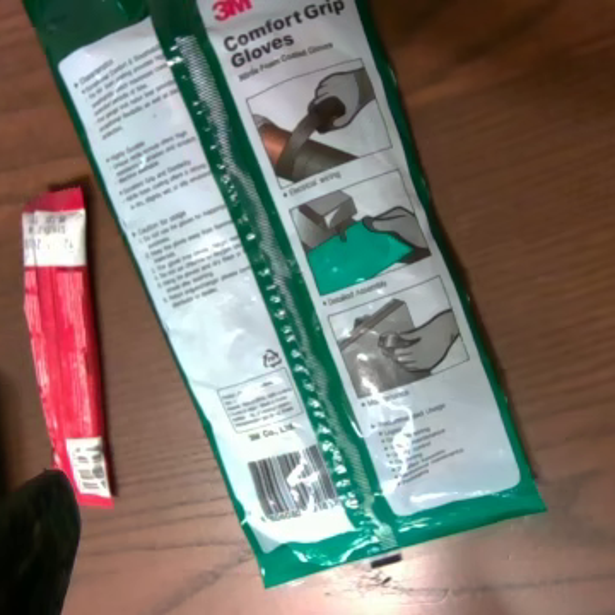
With columns numbered from the left edge, is the column shift that would bring the red snack bag @ (x=52, y=221) to the centre positive or negative? positive
Panning which way, left or right, would be sensible if you want the red snack bag @ (x=52, y=221) centred in the shot? left
